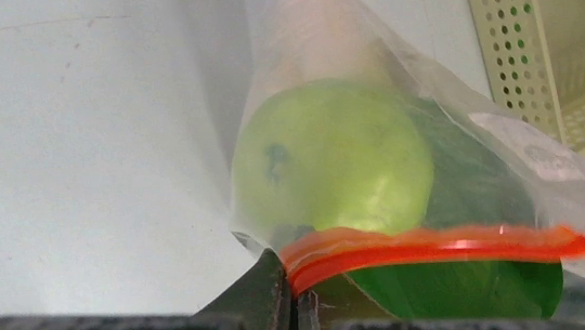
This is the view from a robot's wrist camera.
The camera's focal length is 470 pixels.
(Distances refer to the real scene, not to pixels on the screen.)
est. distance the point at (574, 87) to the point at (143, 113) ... 0.465 m.
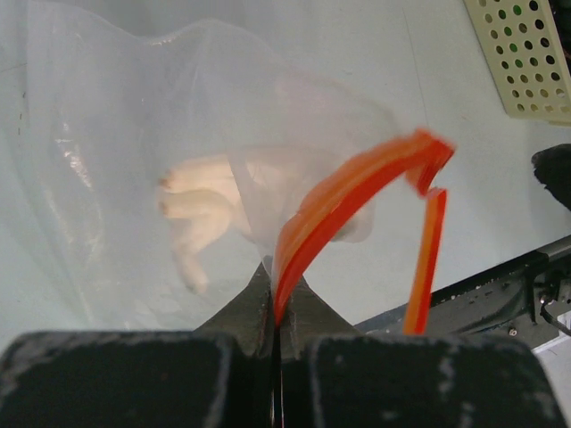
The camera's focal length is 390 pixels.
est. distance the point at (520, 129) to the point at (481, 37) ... 0.110 m.
